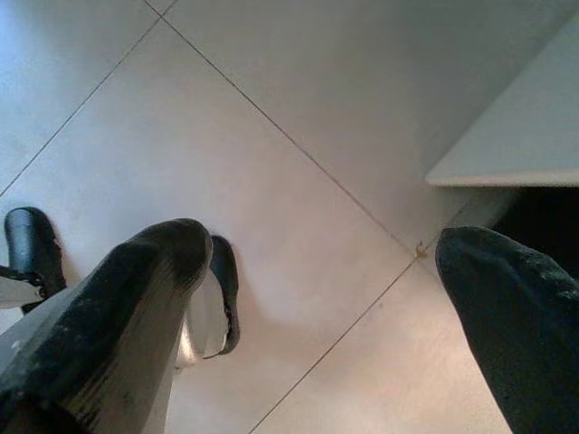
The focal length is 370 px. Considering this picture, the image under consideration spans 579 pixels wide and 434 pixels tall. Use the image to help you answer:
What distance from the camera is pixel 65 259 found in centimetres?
58.4

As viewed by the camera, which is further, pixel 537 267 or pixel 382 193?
pixel 382 193

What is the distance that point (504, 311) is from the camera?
0.238 feet

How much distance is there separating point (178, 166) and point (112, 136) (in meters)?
0.112

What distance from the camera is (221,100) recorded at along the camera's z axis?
1.889ft

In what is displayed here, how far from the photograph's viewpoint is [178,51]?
0.564 meters

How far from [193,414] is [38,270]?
34.2cm

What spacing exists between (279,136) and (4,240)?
18.63 inches

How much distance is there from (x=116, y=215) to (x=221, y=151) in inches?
7.78

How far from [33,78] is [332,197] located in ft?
1.635

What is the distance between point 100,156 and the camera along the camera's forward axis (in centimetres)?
57.3

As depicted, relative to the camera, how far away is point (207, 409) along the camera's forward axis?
61.7 centimetres

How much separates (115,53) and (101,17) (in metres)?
0.053

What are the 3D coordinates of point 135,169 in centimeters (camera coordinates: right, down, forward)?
(-24.5, -6.8, 57.9)

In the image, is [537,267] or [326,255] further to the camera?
[326,255]

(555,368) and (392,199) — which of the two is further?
(392,199)

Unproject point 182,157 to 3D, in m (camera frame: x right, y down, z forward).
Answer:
(-0.170, -0.087, 0.581)

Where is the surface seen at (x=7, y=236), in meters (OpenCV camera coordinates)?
(-0.448, 0.038, 0.581)

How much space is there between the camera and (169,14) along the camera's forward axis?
1.784ft

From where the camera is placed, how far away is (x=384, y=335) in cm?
62.4

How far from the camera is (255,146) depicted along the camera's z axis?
1.913ft
